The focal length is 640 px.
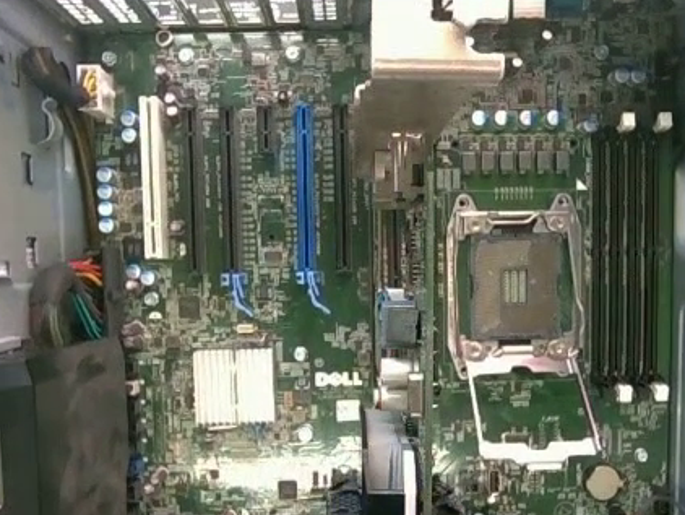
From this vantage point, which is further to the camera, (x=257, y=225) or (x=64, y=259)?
(x=257, y=225)

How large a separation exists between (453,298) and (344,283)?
0.201 feet

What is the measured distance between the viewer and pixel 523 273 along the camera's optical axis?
356 millimetres

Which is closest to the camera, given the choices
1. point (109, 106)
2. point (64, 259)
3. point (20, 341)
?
point (20, 341)

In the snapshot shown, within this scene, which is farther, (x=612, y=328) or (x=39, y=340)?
(x=612, y=328)

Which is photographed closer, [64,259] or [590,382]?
[64,259]

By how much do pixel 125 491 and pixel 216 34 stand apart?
0.824ft

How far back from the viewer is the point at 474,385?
35.6 centimetres

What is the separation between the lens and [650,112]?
35.7cm

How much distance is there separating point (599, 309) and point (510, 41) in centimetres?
15.7

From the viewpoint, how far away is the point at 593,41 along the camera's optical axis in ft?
1.18

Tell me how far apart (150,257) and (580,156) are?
24.3 centimetres

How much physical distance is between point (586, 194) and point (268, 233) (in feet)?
0.59

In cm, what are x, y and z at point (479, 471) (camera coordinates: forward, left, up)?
(35.3, -7.8, -12.2)

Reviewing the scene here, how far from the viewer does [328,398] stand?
357 millimetres

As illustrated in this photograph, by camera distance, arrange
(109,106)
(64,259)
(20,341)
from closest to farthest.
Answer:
1. (20,341)
2. (64,259)
3. (109,106)

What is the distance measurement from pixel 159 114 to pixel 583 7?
238 mm

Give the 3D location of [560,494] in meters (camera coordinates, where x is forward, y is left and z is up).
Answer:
(0.356, -0.127, -0.137)

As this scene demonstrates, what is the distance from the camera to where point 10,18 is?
0.29 m

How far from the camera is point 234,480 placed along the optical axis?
0.36 meters

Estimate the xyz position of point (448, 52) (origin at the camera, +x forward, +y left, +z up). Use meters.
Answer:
(0.115, -0.019, 0.036)

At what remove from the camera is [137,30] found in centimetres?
35.8

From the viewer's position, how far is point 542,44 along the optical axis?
36.0cm
